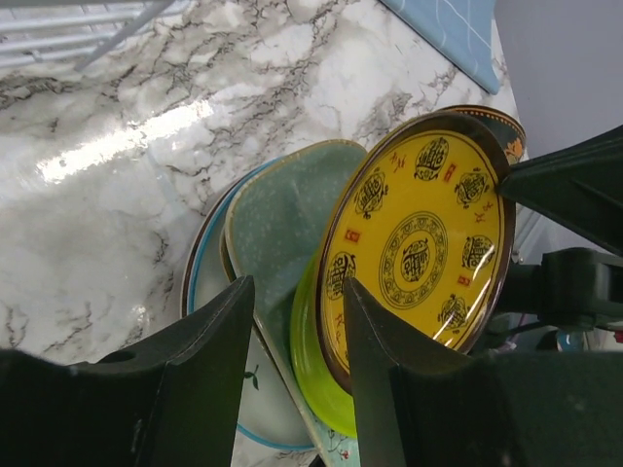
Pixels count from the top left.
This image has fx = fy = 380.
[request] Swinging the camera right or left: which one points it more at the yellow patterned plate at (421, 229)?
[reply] right
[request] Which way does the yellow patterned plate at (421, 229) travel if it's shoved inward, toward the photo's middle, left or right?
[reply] left
